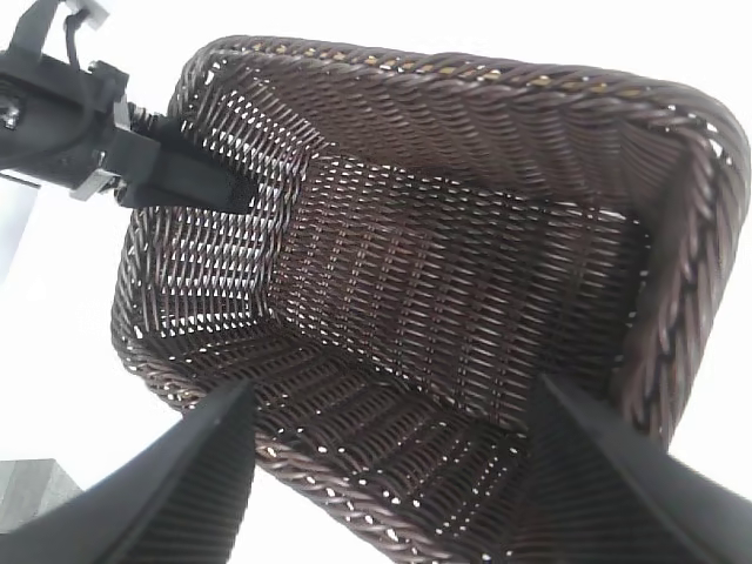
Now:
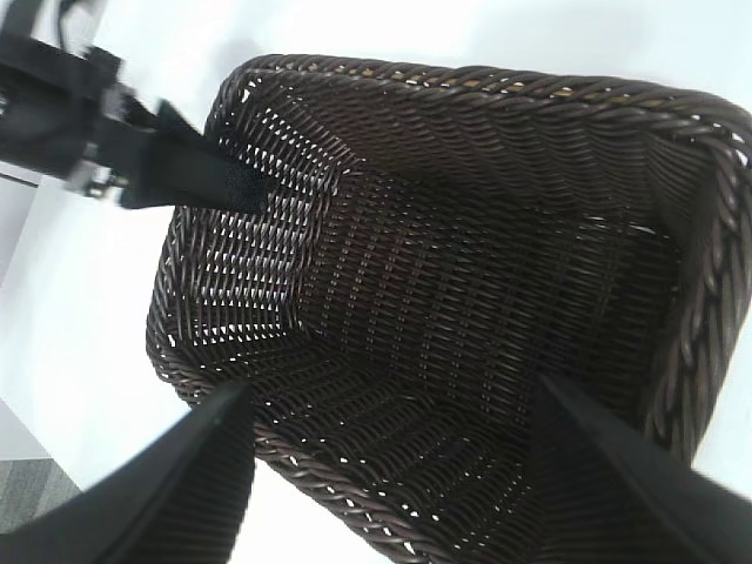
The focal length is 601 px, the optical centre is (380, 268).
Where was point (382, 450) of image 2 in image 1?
[360, 438]
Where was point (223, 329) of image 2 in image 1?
[191, 319]
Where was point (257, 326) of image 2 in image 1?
[227, 315]
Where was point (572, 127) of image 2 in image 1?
[549, 115]
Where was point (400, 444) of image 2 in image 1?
[377, 432]
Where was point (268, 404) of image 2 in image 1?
hidden
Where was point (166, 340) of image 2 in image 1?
[132, 331]
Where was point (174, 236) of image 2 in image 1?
[137, 225]
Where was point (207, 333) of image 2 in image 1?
[174, 323]
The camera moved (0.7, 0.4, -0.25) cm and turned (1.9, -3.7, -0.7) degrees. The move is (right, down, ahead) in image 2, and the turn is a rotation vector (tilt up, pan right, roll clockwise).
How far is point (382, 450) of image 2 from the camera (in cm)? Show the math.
Same point in image 1: (360, 438)
Lens distortion: small
Without the rotation = (360, 438) rotated by (-1.9, 3.7, 0.7) degrees = (397, 460)
Disparity in x = 397 − 382 = 15 px
Pixels from centre = 397 − 380 = 17 px
Depth = (focal length × move right − pixels from centre × move ahead) / disparity = (601 × 0.7 − 17 × (-0.25)) / 15 = (420.7 − (-4.25)) / 15 = 424.95 / 15 = 28.3 cm
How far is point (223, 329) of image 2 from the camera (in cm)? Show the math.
Same point in image 1: (191, 319)
Lens distortion: small
Without the rotation = (191, 319) rotated by (-1.9, 3.7, 0.7) degrees = (232, 336)
Disparity in x = 232 − 223 = 9 px, too small to triangulate
Estimated depth ≈ 37.2 cm
